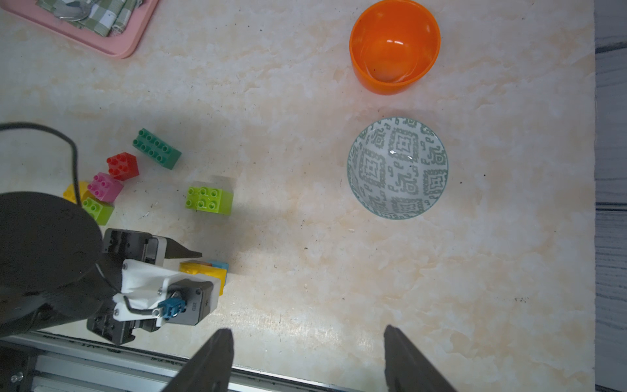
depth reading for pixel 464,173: 300mm
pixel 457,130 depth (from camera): 305mm
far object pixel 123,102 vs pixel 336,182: pixel 123,102
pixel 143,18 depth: 362mm
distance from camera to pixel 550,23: 305mm
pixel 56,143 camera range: 376mm
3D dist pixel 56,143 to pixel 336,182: 479mm
